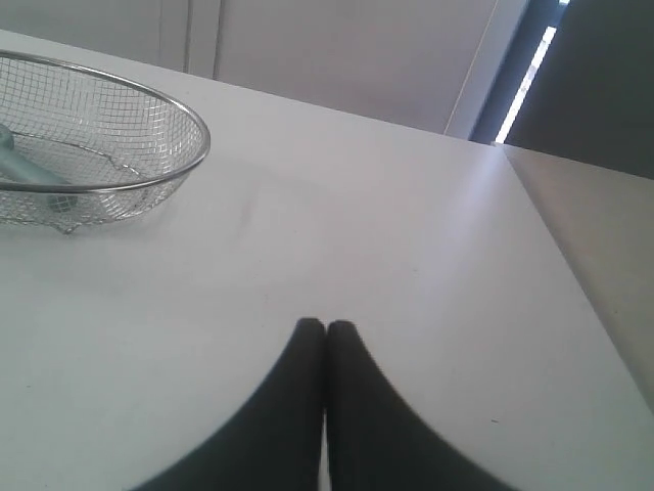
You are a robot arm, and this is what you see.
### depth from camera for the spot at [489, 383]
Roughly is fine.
35 cm.

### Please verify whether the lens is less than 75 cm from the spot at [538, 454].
Yes.

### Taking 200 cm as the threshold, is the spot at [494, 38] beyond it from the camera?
No.

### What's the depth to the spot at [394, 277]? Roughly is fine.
42 cm.

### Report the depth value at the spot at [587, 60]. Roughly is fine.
89 cm.

